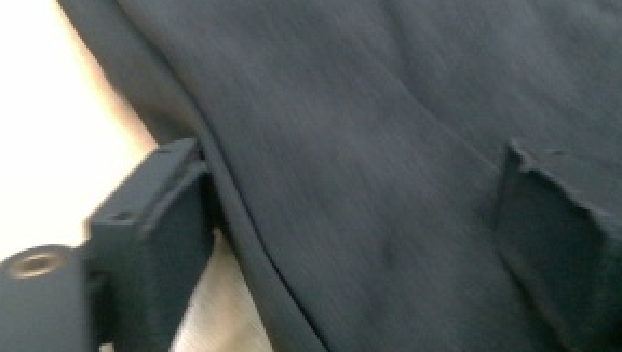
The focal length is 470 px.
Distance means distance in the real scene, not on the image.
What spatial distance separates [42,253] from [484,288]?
0.264 feet

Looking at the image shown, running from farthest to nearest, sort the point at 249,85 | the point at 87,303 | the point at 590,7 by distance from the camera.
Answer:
the point at 590,7, the point at 249,85, the point at 87,303

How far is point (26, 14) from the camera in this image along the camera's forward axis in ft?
0.427

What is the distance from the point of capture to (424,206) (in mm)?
104

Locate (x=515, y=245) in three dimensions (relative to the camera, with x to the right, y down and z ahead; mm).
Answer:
(40, 14, 91)

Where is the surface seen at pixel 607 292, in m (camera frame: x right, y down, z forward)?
(0.045, 0.018, 0.068)

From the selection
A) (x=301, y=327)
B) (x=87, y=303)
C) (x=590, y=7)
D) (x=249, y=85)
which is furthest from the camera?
(x=590, y=7)

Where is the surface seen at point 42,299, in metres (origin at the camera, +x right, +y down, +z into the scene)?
(-0.036, 0.016, 0.063)

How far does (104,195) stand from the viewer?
0.109 m

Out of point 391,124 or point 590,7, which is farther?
point 590,7

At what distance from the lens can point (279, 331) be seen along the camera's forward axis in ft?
0.299

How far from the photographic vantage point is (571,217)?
0.243 ft

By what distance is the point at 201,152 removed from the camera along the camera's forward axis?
103mm

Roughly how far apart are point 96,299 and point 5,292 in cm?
1.1

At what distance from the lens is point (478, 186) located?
106 millimetres

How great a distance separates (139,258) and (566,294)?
0.068 meters

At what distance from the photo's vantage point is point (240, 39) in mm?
122

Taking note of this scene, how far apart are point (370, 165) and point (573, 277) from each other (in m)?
0.049

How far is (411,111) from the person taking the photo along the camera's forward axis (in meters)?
0.119

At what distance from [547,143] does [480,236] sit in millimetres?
35

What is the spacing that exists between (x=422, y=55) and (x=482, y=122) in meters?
0.026

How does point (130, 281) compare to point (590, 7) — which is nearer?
point (130, 281)
